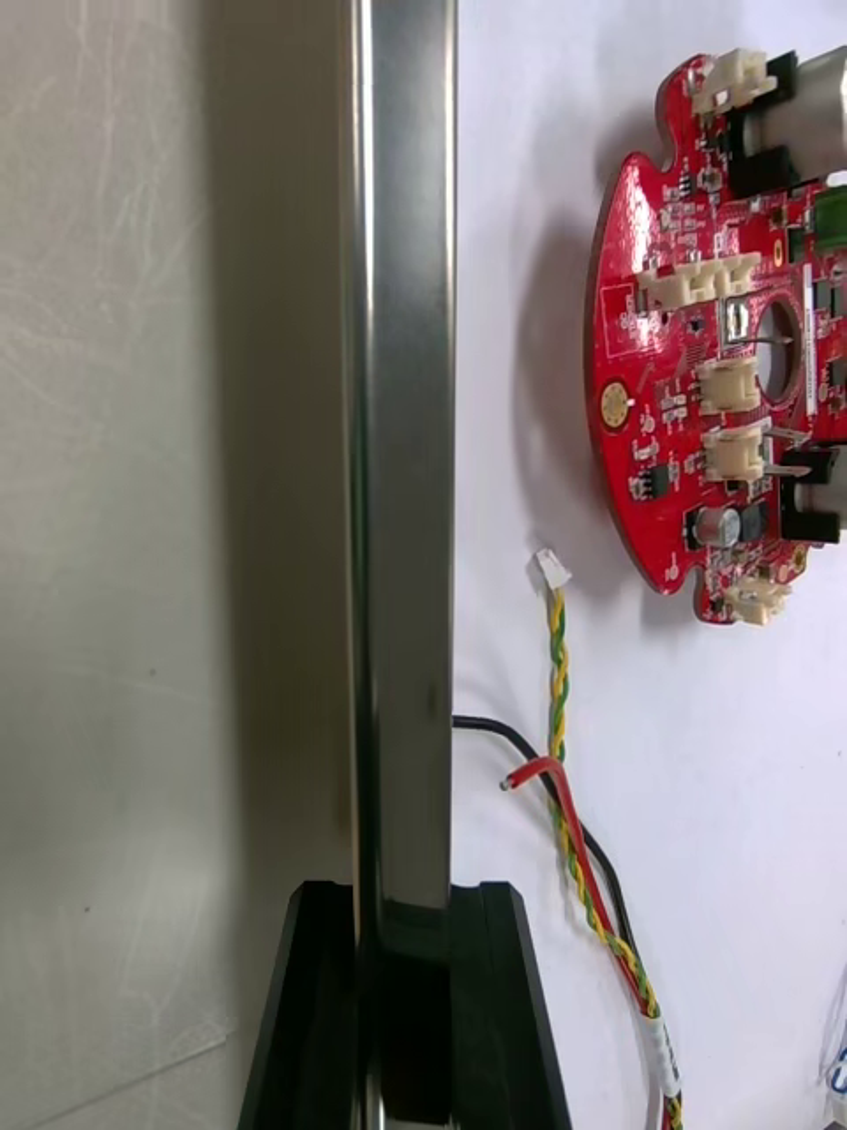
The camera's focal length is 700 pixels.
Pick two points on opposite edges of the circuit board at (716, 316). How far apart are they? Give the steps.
True span ~ 9.1 cm
Endpoints: (716, 105), (716, 622)
Span in the image = 622 - 105 = 517 px
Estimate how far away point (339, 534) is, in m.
0.106
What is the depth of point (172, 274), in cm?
8.9
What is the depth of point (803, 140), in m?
0.110
